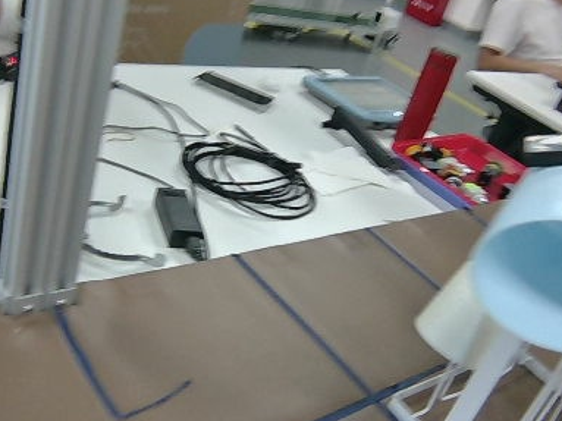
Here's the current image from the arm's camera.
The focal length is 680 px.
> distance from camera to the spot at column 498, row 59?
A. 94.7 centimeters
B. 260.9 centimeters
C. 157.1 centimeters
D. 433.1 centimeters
B
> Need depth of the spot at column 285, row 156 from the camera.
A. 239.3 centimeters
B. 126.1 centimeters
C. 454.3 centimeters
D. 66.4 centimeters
B
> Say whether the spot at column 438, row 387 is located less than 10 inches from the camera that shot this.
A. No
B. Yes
A
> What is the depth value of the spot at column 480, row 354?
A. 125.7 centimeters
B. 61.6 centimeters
B
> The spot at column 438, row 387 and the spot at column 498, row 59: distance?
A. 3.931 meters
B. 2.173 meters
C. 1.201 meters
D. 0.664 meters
B
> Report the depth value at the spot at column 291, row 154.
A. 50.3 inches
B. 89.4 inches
A
